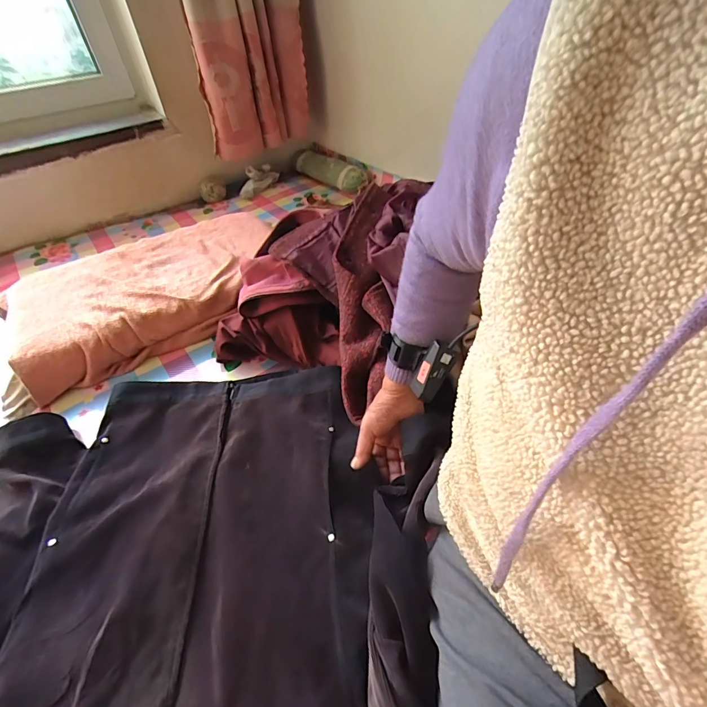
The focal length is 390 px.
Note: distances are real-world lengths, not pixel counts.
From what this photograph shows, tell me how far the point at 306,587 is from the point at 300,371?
1.144 ft

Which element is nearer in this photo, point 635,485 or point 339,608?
point 635,485

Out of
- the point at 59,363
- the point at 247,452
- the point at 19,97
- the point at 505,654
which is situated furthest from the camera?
the point at 19,97

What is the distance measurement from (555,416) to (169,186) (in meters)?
1.428

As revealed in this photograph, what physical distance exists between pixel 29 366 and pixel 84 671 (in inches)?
19.47

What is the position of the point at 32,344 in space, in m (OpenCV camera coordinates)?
(-0.565, -0.016, 0.691)

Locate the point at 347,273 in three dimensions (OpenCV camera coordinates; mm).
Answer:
(-10, -130, 634)

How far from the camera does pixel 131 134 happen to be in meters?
1.089

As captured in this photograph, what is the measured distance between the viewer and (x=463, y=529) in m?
0.366

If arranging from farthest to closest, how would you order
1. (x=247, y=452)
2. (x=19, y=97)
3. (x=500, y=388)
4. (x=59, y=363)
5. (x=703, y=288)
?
(x=19, y=97) → (x=59, y=363) → (x=247, y=452) → (x=500, y=388) → (x=703, y=288)

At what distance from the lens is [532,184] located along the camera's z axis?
16.2 cm

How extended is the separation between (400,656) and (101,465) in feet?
1.623

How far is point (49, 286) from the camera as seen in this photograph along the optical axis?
81.9 cm

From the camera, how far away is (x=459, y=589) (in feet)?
1.162

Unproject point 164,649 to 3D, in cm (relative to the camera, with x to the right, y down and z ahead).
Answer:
(-20.5, 32.1, 42.5)

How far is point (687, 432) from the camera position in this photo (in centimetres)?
15.2

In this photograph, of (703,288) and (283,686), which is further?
(283,686)

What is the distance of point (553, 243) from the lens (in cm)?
16.5

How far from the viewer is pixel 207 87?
3.399ft

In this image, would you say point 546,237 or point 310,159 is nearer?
point 546,237

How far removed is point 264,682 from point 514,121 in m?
0.516

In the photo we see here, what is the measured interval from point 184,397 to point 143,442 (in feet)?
0.326

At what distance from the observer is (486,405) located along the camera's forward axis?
256mm
